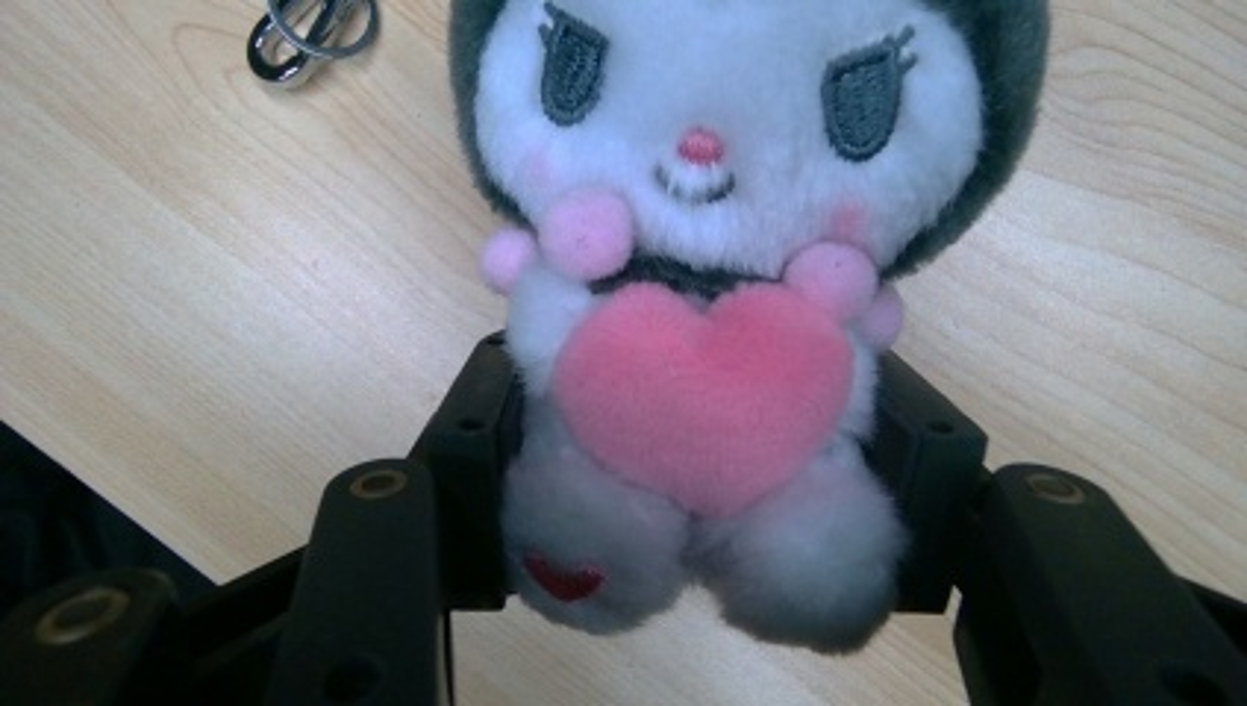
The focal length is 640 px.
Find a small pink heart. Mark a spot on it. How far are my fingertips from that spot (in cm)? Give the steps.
Where the fingertips would meet: pixel (672, 390), depth ≈ 11.2 cm
Small pink heart: pixel (698, 392), depth ≈ 7.0 cm
Ahead = object depth - fingertip depth = 7.0 - 11.2 = -4.2 cm
Right of the fingertips ≈ -0.1 cm
Down from the fingertips ≈ -0.2 cm
Straight-line distance = √(ahead² + right² + down²) = √((-4.2)² + (-0.1)² + (-0.2)²) = 4.2 cm
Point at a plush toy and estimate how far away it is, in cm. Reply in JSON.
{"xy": [689, 330], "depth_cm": 7.1}
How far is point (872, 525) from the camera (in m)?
0.07
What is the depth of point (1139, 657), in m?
0.05
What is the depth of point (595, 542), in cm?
7.4
